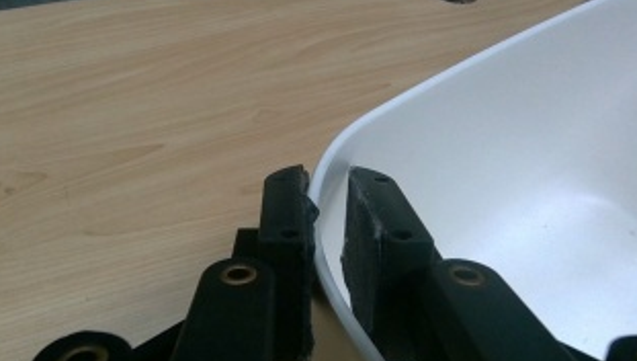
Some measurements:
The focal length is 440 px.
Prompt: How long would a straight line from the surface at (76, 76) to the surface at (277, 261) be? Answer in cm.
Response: Looks like 30.4 cm.

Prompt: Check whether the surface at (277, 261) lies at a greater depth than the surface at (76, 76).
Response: No.

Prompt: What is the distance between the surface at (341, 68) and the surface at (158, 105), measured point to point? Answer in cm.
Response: Just about 14.3 cm.

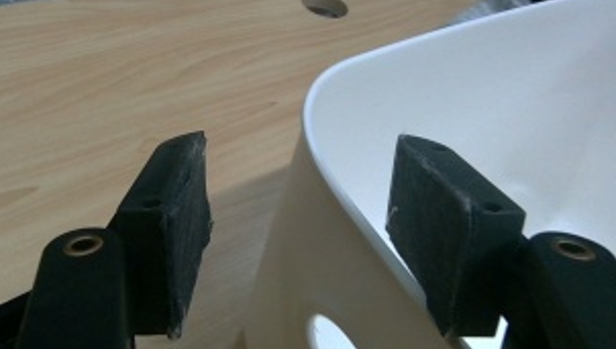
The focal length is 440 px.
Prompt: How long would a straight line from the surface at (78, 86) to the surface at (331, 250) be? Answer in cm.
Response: Looks like 26.5 cm.

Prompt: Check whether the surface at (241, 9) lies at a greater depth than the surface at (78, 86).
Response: Yes.

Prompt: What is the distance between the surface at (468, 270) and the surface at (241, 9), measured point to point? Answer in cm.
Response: Just about 38.8 cm.

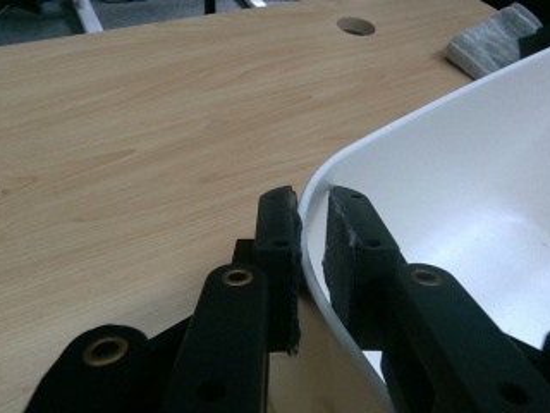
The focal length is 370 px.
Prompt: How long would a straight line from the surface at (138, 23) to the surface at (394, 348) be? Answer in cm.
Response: Looks like 184.4 cm.

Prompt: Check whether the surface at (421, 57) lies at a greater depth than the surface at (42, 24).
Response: No.

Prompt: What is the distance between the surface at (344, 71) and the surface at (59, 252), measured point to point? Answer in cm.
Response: Just about 32.3 cm.

